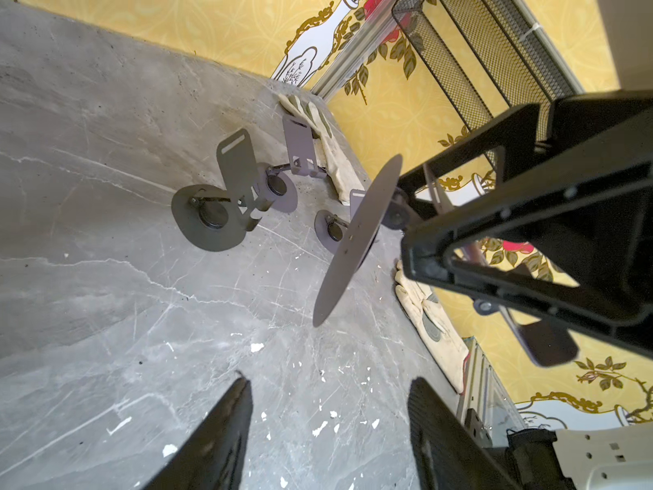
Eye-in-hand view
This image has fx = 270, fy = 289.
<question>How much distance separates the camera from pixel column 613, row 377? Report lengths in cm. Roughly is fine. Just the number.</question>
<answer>59</answer>
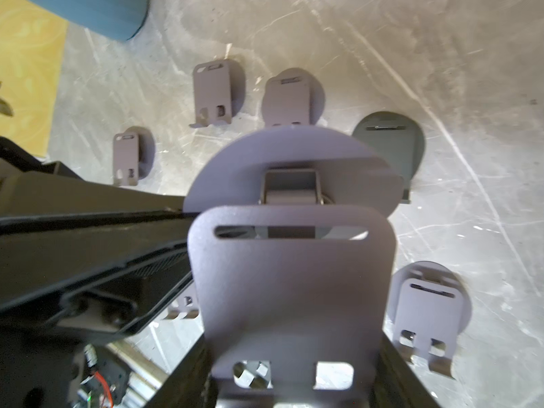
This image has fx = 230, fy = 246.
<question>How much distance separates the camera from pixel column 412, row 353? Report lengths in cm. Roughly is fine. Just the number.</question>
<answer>25</answer>
